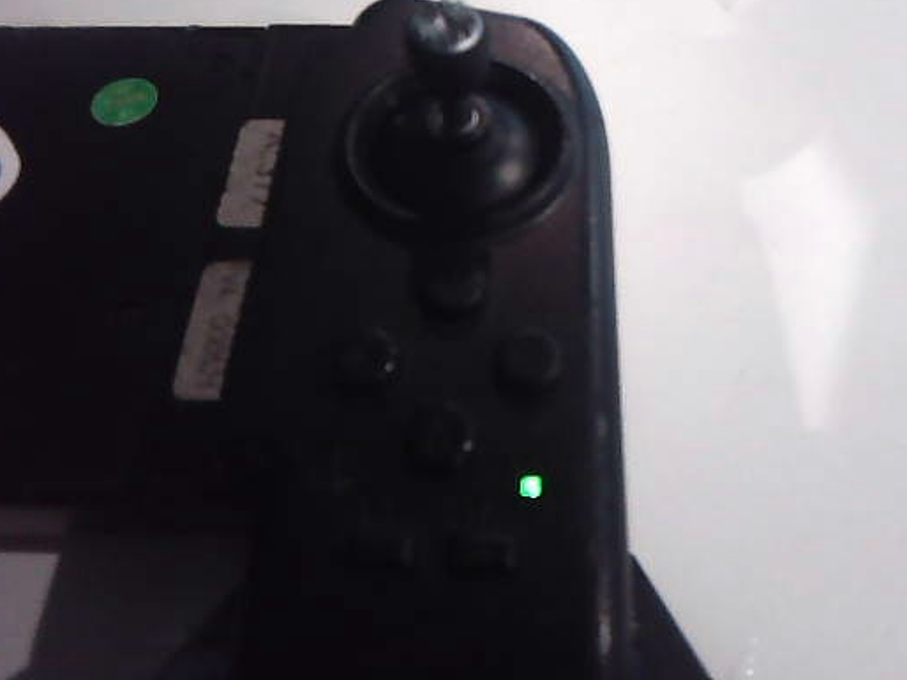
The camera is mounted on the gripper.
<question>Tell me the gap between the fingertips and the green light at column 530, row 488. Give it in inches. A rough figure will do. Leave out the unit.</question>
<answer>1</answer>
